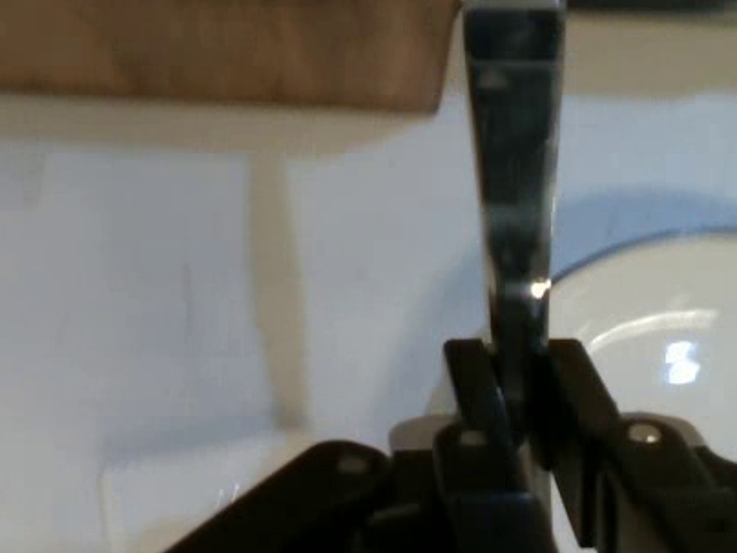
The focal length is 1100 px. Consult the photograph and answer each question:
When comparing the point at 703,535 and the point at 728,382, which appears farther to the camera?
the point at 728,382

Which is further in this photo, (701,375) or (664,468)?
(701,375)

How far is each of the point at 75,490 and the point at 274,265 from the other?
103mm

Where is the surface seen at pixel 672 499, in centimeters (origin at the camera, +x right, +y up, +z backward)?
(3.1, -2.3, -11.8)

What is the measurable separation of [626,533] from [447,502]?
24 millimetres

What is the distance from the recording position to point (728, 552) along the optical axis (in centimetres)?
10.8

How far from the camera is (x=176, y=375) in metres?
0.386

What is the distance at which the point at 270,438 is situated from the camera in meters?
0.382

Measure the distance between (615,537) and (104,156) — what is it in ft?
0.973

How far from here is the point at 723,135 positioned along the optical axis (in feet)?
1.275

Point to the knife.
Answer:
(517,103)

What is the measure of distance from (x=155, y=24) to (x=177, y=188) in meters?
0.087

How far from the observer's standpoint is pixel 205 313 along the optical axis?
38.8 centimetres

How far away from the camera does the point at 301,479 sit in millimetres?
133

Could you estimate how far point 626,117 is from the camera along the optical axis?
1.280 feet

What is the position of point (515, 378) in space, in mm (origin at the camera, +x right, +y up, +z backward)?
(23, -16, -176)

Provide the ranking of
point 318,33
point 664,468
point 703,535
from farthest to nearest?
point 318,33, point 664,468, point 703,535

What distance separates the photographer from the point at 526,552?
109 millimetres
